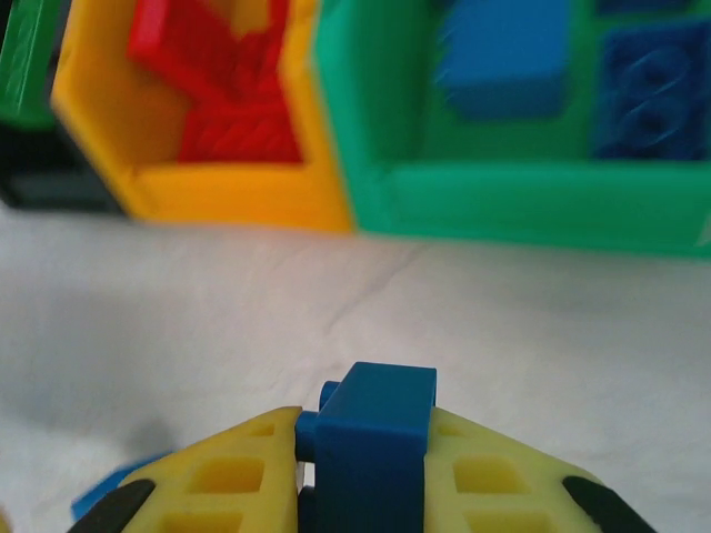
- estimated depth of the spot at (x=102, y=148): 19 cm
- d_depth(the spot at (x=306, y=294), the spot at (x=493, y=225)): 7 cm
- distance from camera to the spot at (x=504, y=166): 13 cm
